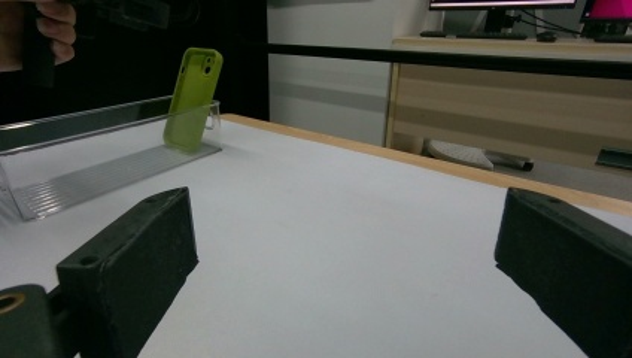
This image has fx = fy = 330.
- Estimate the distance from the camera to the tray at 97,175. Reply in plain English.
- The photo places the tray at 97,175 at a depth of 35.8 cm.
- Need depth of the case at 193,97 from the camera. Reply in plain English.
- The case at 193,97 is at a depth of 48.8 cm.
- Estimate depth: the surface at 125,193. Reply in plain English.
- The camera sees the surface at 125,193 at a depth of 37.0 cm.
- which is nearer, the surface at 541,151 or the surface at 382,173
Reply in plain English.
- Out of the surface at 541,151 and the surface at 382,173, closest to the camera is the surface at 382,173.
- The tray at 97,175 is how far from the case at 193,97? Reply in plain English.
- The Euclidean distance from the case at 193,97 to the tray at 97,175 measures 18.5 cm.
- From this vantage point, how far off is the surface at 596,105? Reply in plain English.
- Seen from the camera, the surface at 596,105 lies at a depth of 109.7 cm.
